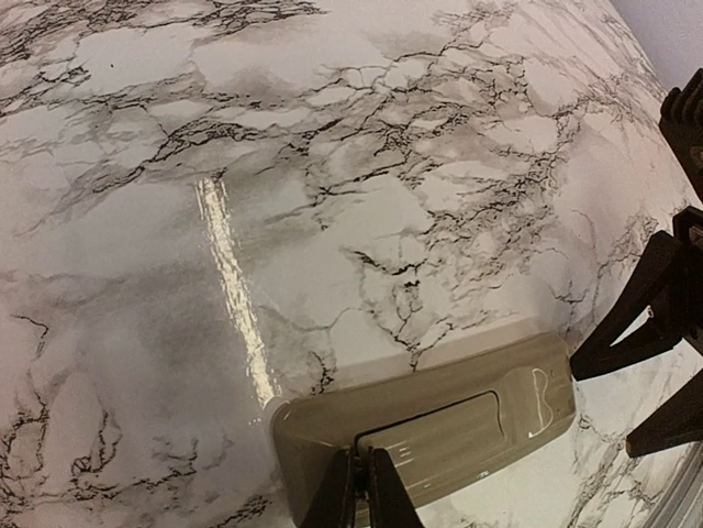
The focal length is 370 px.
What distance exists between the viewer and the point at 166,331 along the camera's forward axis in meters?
0.11

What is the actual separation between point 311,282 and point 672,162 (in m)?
0.43

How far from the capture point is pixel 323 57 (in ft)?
0.51

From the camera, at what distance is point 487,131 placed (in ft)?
0.60

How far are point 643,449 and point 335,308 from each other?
0.13 metres

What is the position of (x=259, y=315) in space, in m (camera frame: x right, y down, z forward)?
(-0.034, 0.015, 0.123)

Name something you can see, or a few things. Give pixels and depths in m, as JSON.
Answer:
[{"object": "bench", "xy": [330, 165], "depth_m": 0.144}, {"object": "remote control", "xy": [450, 424], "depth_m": 0.111}]

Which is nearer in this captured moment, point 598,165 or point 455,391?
point 455,391

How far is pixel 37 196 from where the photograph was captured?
100mm

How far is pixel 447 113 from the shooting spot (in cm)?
17.5

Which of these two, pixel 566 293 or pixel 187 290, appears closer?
pixel 187 290

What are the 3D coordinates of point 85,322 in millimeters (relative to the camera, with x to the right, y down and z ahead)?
(-91, 17, 100)

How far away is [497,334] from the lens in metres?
0.16

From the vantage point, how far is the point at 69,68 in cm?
11.1

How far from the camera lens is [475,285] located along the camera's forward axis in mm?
157

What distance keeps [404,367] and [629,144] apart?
298mm

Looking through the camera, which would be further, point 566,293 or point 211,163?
point 566,293

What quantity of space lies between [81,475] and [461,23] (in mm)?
307
